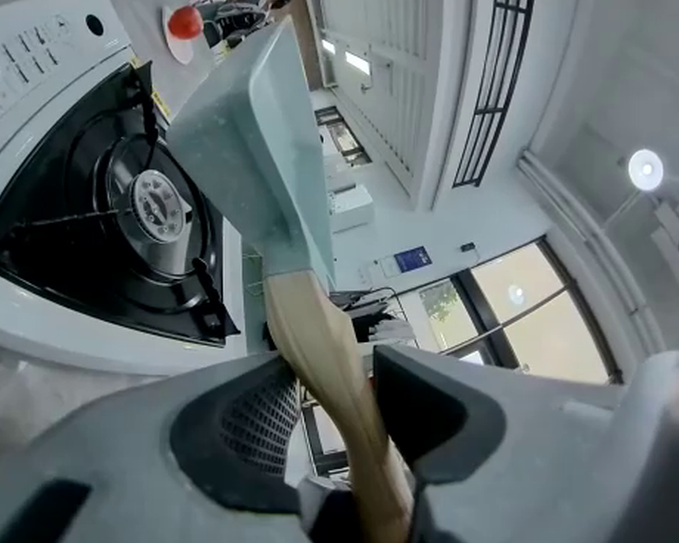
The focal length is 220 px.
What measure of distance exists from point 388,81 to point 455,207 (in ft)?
6.814

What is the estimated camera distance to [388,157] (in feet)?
11.095

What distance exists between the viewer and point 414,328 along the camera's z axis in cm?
255.7

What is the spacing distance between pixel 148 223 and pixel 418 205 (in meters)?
3.109

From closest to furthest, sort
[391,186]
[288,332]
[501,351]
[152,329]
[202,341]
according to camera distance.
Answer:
[288,332] < [152,329] < [202,341] < [501,351] < [391,186]

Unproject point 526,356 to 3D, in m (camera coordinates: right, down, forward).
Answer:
(2.247, 1.096, 2.212)

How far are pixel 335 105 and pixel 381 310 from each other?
413.6cm

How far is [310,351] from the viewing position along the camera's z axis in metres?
0.080

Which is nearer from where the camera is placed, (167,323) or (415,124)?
(167,323)

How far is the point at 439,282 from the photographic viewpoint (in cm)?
267.4

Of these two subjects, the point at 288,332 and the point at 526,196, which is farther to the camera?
the point at 526,196

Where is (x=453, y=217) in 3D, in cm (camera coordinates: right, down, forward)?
(160.6, -72.5, 285.4)

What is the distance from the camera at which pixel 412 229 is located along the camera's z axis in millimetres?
2886

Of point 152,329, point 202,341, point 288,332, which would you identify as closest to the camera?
point 288,332

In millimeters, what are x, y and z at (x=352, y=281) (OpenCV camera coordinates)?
(155, 120, 2755)

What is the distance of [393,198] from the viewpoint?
3.128 metres

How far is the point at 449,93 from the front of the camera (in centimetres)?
153.9

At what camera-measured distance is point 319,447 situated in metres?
2.257

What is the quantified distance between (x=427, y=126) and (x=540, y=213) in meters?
2.447

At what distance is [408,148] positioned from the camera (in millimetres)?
2889

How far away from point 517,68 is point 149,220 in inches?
125.83

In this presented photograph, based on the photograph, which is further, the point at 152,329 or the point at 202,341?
the point at 202,341

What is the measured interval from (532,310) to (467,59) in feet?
9.600
